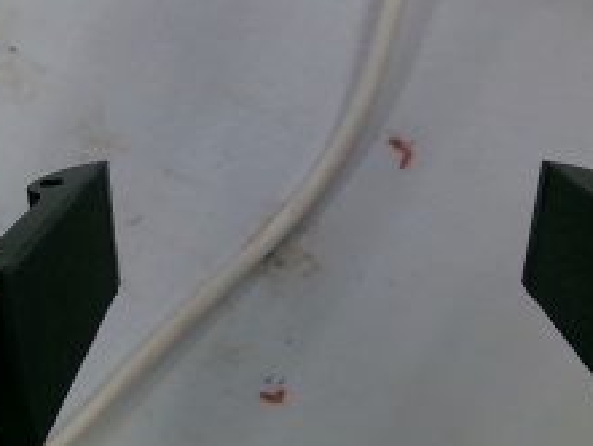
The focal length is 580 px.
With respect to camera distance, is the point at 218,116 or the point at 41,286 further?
the point at 218,116

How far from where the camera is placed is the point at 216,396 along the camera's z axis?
21.4cm

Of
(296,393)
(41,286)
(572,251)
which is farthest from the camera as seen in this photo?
(296,393)

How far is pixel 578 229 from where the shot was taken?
99 millimetres

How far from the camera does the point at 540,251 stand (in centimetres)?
11.6

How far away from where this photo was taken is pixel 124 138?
0.202 metres

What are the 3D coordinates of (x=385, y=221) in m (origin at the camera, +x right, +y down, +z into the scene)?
(0.030, -0.001, 0.201)

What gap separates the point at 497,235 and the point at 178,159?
0.112 meters

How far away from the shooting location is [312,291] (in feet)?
0.676

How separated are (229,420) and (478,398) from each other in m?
0.089

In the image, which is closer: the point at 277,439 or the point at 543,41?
the point at 543,41

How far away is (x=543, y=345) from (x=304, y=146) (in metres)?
0.106

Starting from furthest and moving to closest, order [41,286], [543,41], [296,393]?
1. [296,393]
2. [543,41]
3. [41,286]

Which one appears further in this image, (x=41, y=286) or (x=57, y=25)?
(x=57, y=25)

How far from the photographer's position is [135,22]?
19.5 cm

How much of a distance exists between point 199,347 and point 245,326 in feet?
0.061

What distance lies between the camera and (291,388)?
0.212 m

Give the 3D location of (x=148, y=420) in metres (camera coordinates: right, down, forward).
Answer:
(-0.055, 0.073, 0.217)

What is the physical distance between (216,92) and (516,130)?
0.101 metres

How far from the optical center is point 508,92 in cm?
19.3

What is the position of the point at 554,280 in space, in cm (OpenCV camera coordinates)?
(4.7, 1.0, 10.9)

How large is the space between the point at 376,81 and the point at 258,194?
2.16 inches

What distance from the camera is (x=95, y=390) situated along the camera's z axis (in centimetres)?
21.6
